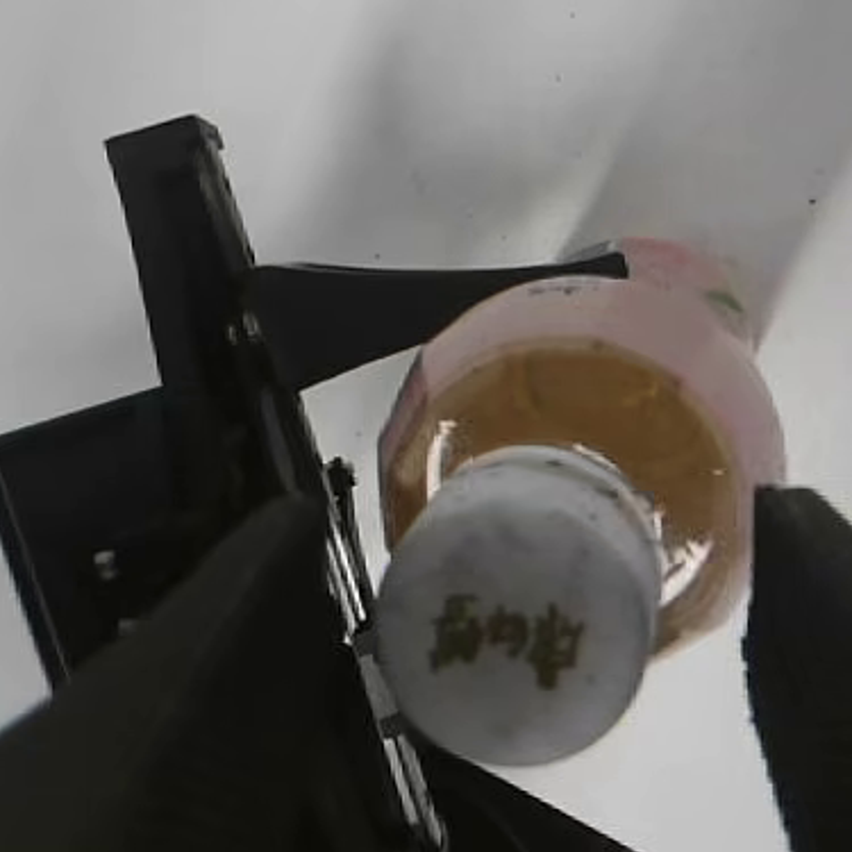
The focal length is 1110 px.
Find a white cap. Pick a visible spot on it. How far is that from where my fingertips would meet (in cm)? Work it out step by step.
Where the fingertips would meet: at (539, 574), depth ≈ 12.1 cm
White cap: at (523, 585), depth ≈ 11.5 cm
Forward = object depth − fingertip depth = 11.5 − 12.1 = -0.6 cm
Right of the fingertips ≈ -0.2 cm
Down from the fingertips ≈ 0.0 cm
Distance = √(forward² + right² + down²) = √((-0.6)² + (-0.2)² + 0.0²) = 0.6 cm
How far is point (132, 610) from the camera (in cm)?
19.3
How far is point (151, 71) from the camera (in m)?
0.34
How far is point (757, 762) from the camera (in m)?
0.35
